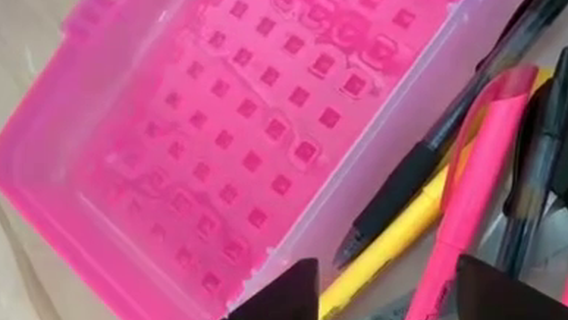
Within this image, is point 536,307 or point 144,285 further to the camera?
point 144,285

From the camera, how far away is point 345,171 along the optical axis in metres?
0.175

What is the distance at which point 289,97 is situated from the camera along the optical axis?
20.7 centimetres

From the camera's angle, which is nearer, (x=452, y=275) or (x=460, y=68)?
(x=452, y=275)

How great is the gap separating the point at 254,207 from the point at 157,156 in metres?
0.059

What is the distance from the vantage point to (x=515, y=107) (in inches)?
5.63

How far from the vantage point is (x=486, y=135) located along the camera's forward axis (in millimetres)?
144

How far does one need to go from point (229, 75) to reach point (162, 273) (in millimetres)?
93

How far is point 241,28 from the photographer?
0.751 feet

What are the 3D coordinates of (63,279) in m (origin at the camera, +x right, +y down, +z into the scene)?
(-0.104, 0.058, 0.238)

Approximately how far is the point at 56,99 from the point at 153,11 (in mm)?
63

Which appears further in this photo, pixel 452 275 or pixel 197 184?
pixel 197 184

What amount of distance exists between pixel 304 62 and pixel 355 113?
0.035m

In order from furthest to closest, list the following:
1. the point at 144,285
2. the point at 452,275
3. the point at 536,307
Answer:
the point at 144,285 > the point at 452,275 > the point at 536,307

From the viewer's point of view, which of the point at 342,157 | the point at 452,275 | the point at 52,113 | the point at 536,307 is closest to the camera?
the point at 536,307

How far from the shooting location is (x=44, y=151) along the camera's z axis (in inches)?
9.95

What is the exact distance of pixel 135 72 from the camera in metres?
0.249

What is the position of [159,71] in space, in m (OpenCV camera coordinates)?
(-0.059, -0.043, 0.244)

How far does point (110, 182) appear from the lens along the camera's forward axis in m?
0.238

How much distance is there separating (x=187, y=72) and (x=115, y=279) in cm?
10.0

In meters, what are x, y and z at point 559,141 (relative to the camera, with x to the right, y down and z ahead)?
(0.085, -0.006, 0.138)

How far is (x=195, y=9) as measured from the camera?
243mm

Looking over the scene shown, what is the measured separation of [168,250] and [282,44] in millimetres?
103
